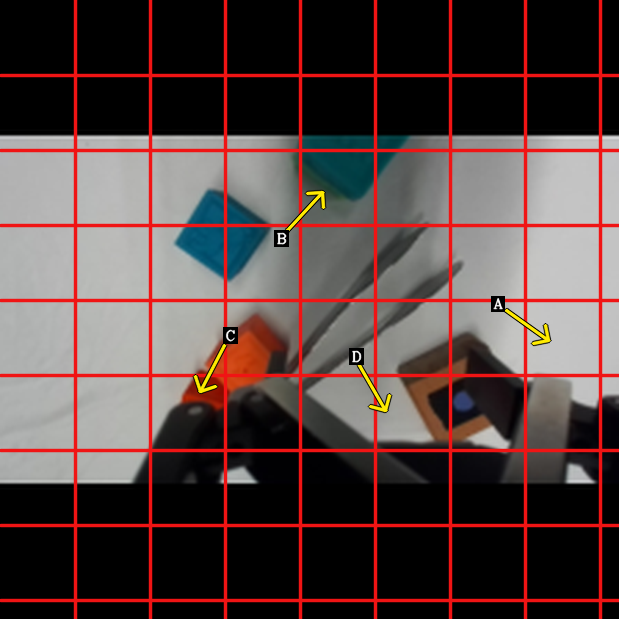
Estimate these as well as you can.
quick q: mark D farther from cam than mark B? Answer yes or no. yes
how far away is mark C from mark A I get 36.8 cm.
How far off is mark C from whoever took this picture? Depth: 32.8 cm.
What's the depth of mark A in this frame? 35.9 cm from the camera.
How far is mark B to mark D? 24.5 cm
